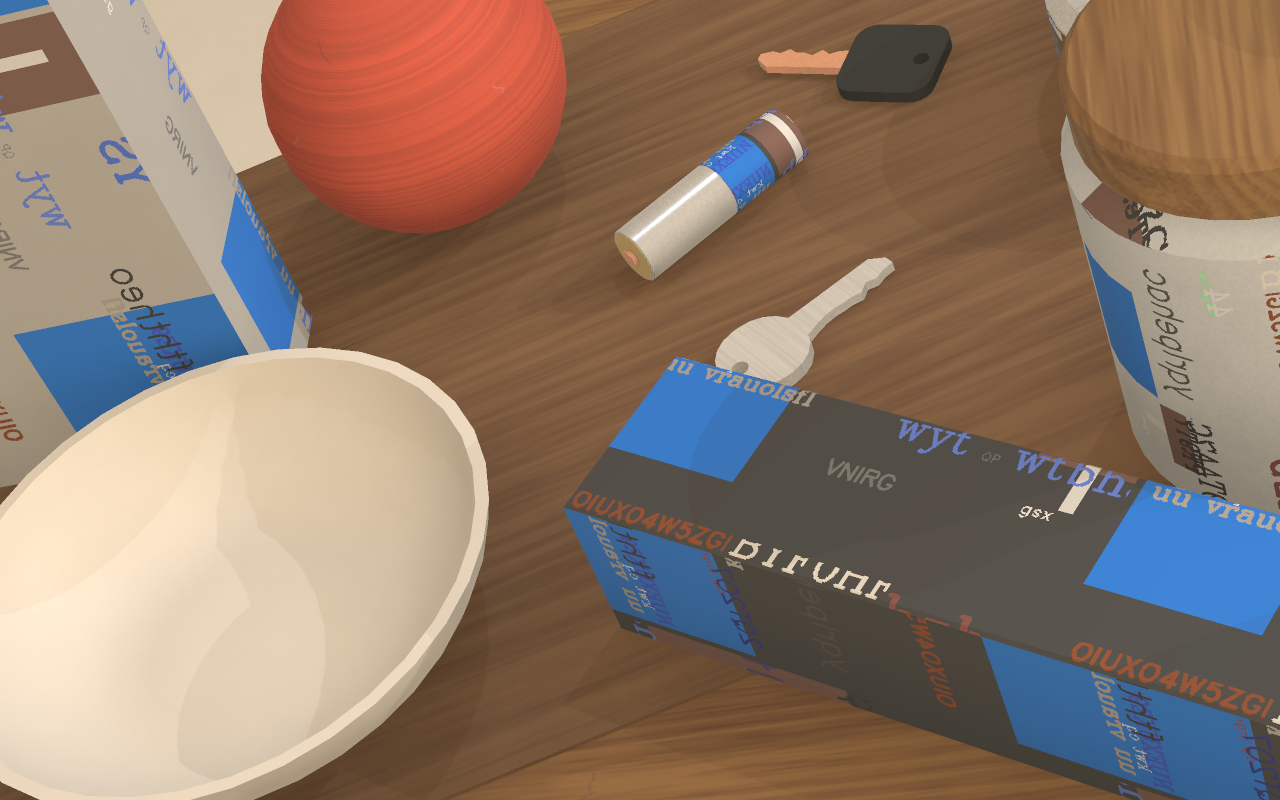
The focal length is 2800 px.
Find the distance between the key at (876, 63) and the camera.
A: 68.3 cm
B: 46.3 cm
A
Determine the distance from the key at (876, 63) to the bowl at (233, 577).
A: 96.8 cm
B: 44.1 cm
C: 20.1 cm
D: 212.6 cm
C
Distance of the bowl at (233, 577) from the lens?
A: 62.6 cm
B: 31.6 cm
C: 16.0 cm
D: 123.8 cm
A
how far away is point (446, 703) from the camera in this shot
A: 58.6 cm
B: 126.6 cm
A
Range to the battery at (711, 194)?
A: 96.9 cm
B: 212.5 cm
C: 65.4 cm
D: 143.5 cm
C
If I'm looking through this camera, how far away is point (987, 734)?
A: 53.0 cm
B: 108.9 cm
A
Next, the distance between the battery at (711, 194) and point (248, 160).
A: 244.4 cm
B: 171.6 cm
B
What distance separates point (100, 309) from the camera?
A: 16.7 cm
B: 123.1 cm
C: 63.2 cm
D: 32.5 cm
C
